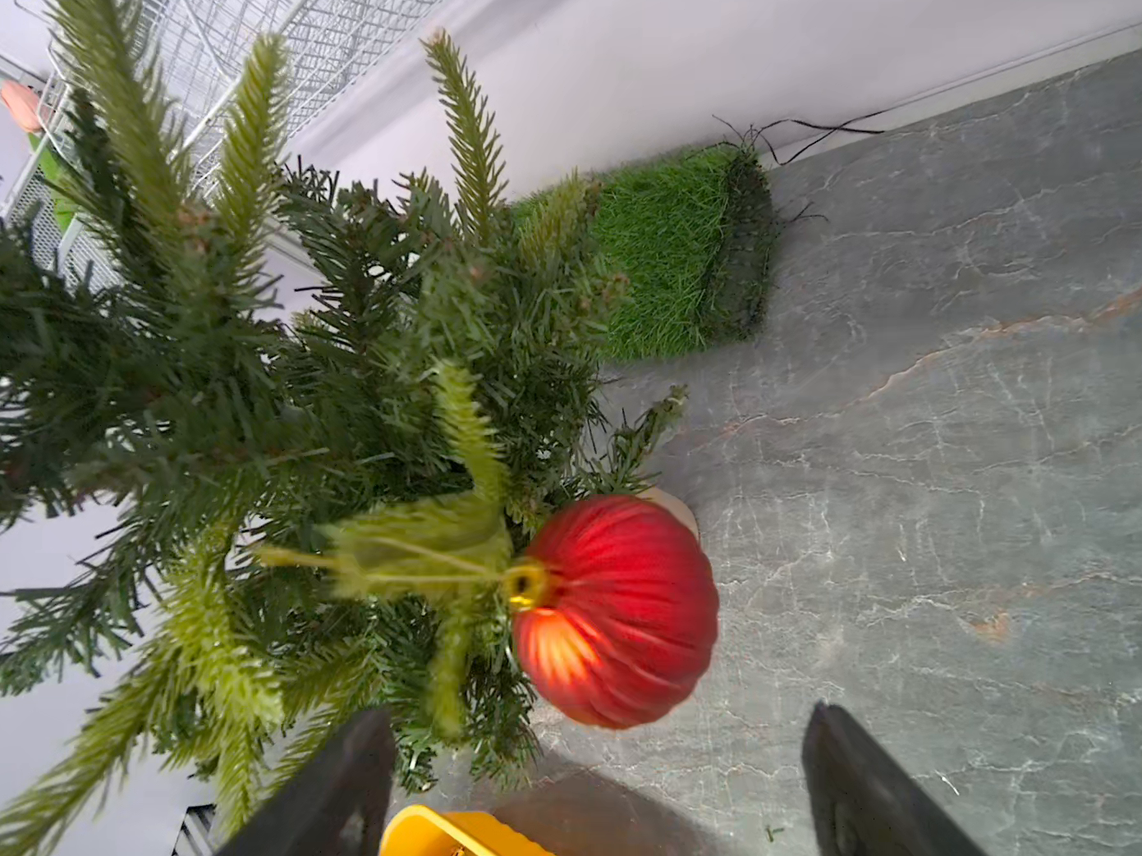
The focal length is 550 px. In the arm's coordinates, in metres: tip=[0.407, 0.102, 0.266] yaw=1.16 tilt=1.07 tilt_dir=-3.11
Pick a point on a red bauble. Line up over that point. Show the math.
Red bauble: pixel (614, 597)
Going straight down, the gripper lands at: (911, 728)
Gap right in the image ≈ -0.012 m
Gap up in the image ≈ 0.027 m
Image right, in the arm's axes = (cos(yaw), sin(yaw)) = (cos(1.16), sin(1.16)) = (0.399, 0.917)
Image up, in the arm's axes = (-sin(yaw), cos(yaw)) = (-0.917, 0.399)
Move = gap right · image right + gap up · image up = -0.012 · (0.399, 0.917) + 0.027 · (-0.917, 0.399) = (-0.030, 0.000) m
New position = tip + move = (0.407, 0.102) + (-0.030, 0.000) = (0.377, 0.102) m
Distance to move = √((-0.030)² + 0.000²) = 0.030 m
Already lined up (within 0.02 m)? 0.030 ≥ 0.02, so no
